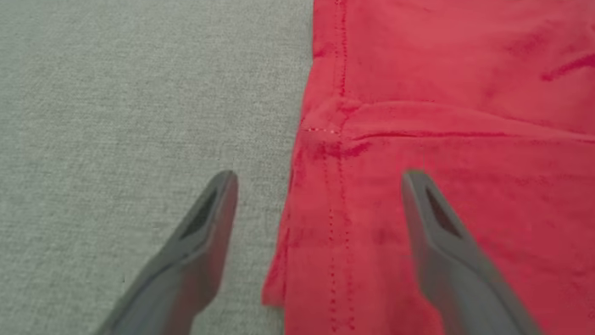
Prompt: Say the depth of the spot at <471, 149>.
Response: 0.153 meters

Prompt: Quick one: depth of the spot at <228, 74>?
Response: 0.204 meters

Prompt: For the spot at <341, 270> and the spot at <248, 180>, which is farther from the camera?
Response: The spot at <248, 180>

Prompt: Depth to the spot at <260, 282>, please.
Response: 0.134 meters

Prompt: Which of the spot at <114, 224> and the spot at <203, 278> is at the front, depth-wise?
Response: The spot at <203, 278>

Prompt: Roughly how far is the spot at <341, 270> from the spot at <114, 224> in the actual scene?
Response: 0.082 meters

